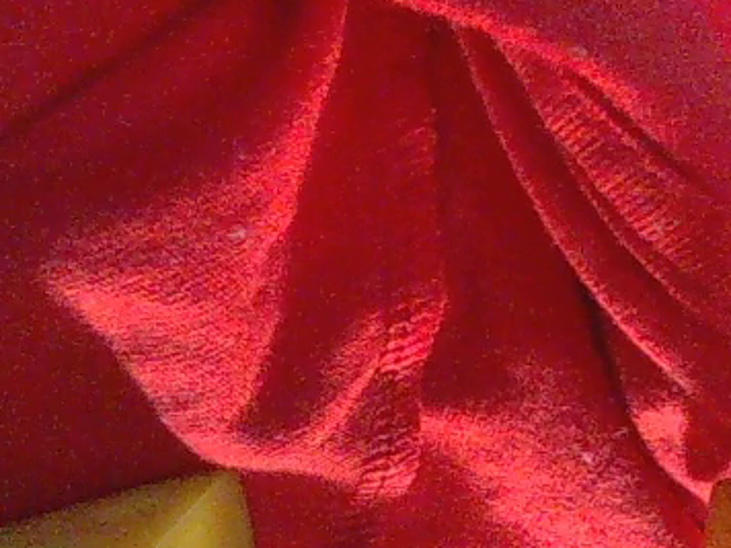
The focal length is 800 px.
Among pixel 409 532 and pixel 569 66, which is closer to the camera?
pixel 569 66

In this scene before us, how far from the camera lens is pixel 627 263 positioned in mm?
88

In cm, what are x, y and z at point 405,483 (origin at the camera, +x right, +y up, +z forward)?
(0.5, -2.5, 9.9)

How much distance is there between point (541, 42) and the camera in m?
0.078

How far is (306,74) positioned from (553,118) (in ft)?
0.089

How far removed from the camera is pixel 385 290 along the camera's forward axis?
93 millimetres

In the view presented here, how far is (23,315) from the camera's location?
0.083 meters

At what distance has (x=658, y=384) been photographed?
93mm

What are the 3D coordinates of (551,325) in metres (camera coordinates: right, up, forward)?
(0.023, -0.006, 0.096)

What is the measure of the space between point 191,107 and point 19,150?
17 mm

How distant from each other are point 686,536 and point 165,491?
0.064m

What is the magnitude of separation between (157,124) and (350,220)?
23mm

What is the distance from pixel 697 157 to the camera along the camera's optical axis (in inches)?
3.21

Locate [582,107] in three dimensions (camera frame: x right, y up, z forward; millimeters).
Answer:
(23, 18, 83)

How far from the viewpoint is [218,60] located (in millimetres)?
86

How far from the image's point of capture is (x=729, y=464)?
90 mm

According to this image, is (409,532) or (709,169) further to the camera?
(409,532)

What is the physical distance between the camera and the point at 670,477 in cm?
9.7

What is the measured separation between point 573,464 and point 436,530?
0.063 feet

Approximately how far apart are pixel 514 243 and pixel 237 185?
34 millimetres
